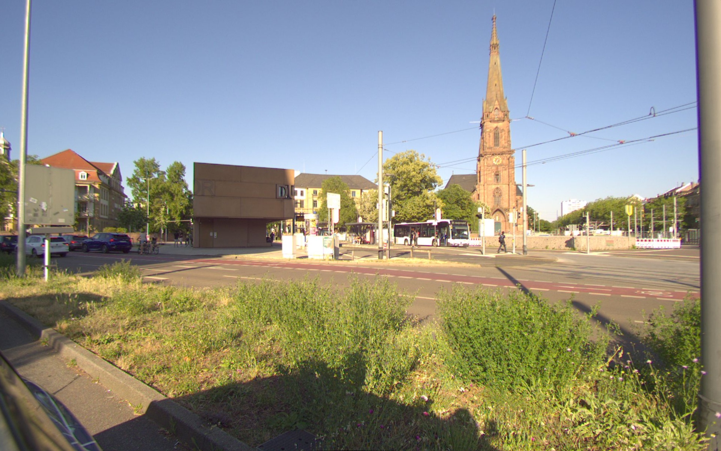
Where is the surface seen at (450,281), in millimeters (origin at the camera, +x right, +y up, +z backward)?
(3016, -1759, -11882)

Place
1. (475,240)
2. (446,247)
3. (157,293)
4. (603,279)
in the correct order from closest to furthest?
(157,293)
(603,279)
(446,247)
(475,240)

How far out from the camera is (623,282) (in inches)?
474

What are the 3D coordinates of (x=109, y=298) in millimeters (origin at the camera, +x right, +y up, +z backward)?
(-5141, -1514, -7843)

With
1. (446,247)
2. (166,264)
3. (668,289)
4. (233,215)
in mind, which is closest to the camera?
(668,289)

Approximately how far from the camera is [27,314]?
636 centimetres

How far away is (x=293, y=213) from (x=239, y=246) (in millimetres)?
6658

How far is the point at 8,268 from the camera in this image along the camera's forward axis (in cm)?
1188

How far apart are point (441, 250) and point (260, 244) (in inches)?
716

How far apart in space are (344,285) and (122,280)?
598 cm

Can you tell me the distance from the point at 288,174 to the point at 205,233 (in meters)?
9.95

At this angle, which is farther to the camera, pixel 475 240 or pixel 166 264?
pixel 475 240

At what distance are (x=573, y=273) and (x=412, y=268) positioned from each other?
250 inches

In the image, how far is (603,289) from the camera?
405 inches

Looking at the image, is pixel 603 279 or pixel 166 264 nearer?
pixel 603 279

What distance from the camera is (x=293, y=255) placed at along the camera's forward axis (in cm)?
2215

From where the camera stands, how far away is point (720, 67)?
2.41m

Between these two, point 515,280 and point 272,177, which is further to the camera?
point 272,177

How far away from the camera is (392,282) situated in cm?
1160

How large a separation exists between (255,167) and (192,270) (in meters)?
20.7

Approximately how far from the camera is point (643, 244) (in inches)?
1641

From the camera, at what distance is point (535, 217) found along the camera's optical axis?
51.0 metres

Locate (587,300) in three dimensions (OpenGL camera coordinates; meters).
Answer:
(5.35, -1.71, -8.61)
